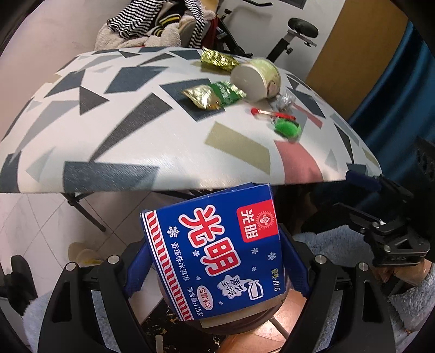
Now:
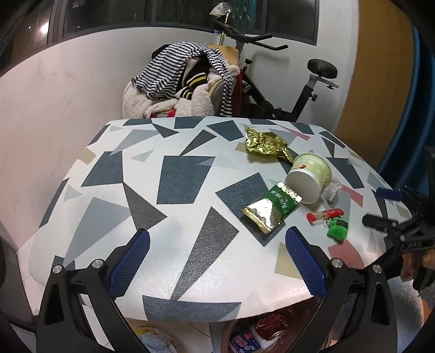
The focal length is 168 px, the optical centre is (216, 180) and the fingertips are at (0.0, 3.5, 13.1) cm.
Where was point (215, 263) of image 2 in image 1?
[141, 130]
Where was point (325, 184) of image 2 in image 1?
[271, 83]
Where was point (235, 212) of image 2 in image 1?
[175, 97]
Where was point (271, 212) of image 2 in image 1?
[209, 94]
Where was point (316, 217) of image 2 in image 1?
[261, 112]
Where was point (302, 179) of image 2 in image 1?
[246, 74]
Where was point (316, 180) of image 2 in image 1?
[260, 75]
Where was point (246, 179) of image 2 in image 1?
[194, 80]
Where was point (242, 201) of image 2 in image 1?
[183, 89]
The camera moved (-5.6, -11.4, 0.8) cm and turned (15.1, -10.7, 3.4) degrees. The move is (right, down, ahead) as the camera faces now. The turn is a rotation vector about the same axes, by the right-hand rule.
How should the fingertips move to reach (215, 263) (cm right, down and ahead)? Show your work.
Match in image 1: (141, 130)
Lens distortion: too large to triangulate
Depth by eye ≈ 20.0 cm
Right of the camera ≈ -0.2 cm
Down from the camera ≈ 10.8 cm
From the fingertips = (right, down, depth) - fingertips = (-0.2, 10.8, 20.0) - (0.0, 3.5, 13.1) = (-0.2, 7.3, 6.9) cm
Between the fingers? no
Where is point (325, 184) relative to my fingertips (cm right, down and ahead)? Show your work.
Match in image 1: (271, 83)
Lens distortion: too large to triangulate
Depth by eye ≈ 24.7 cm
Right of the camera ≈ 18.9 cm
Down from the camera ≈ 0.7 cm
From the fingertips = (right, down, depth) - fingertips = (18.9, 0.7, 24.7) - (0.0, 3.5, 13.1) = (18.9, -2.8, 11.6) cm
Between the fingers? no
